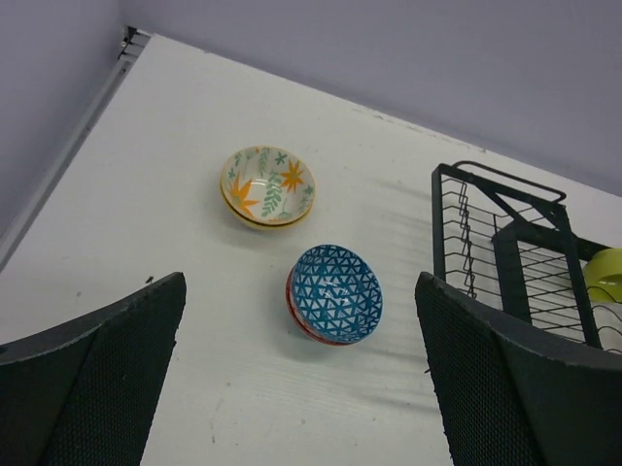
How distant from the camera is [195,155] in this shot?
0.549m

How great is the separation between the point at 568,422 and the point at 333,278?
0.423 m

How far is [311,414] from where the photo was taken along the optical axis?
42.5 centimetres

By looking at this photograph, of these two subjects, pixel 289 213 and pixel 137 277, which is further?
pixel 289 213

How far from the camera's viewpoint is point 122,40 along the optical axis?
64.7cm

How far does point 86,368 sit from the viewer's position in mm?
86

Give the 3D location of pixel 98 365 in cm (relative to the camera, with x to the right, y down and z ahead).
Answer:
(-5.3, 3.1, 9.0)

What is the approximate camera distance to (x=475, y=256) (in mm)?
610

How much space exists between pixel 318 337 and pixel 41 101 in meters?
0.454

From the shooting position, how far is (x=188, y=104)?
1.940 feet

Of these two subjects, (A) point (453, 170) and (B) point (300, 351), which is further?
(A) point (453, 170)

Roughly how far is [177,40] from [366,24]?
13.11 inches

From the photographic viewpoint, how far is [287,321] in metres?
0.470

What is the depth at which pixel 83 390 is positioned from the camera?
0.276 ft

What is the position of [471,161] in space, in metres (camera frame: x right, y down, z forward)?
(0.296, -0.143, 0.725)

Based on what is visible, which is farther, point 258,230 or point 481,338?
point 258,230

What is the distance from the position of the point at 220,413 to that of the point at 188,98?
463 millimetres
